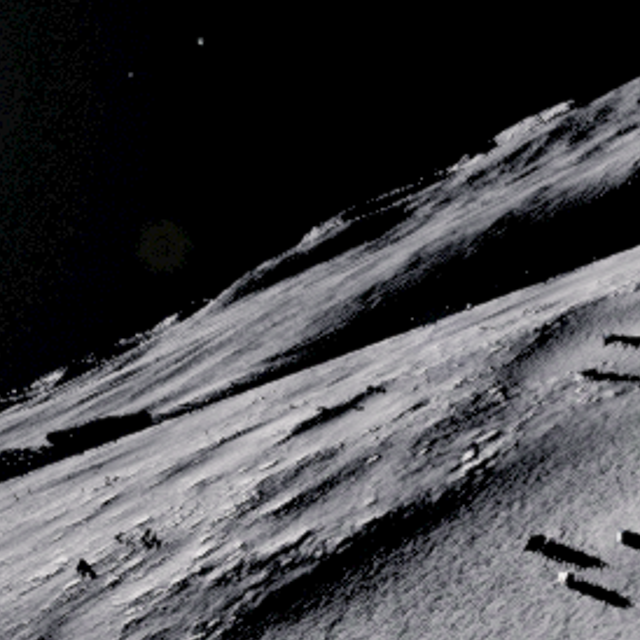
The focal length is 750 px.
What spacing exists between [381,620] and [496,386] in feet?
4.99

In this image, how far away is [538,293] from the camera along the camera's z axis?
244 inches

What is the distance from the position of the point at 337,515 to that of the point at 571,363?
3.51 feet

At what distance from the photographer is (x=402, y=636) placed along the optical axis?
4.86 feet

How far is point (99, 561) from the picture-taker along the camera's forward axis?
3099 mm

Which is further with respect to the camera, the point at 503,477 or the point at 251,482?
the point at 251,482

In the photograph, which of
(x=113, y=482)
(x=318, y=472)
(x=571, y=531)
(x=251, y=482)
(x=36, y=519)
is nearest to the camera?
(x=571, y=531)

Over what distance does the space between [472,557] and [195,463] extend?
2.80 m

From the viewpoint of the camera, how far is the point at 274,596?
1.95 meters

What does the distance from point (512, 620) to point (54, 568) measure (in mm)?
2553

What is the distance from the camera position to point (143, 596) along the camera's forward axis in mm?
2419

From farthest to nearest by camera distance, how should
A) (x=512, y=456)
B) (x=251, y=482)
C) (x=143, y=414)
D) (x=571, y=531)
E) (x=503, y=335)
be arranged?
(x=143, y=414)
(x=503, y=335)
(x=251, y=482)
(x=512, y=456)
(x=571, y=531)

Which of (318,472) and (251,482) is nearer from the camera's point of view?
(318,472)

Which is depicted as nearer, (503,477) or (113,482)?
(503,477)

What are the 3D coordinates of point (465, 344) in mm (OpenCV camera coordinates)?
(813, 137, 4266)

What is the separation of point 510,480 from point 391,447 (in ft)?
2.76

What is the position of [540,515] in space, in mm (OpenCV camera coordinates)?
(489, 435, 1717)

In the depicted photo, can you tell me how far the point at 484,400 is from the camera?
9.29ft

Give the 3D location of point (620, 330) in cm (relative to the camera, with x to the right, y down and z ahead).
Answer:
(114, 4, 292)

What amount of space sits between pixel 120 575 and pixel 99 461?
199 inches

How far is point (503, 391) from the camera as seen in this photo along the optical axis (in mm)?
2840

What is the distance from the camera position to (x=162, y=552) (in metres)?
2.82

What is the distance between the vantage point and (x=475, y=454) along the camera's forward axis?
2.30 meters
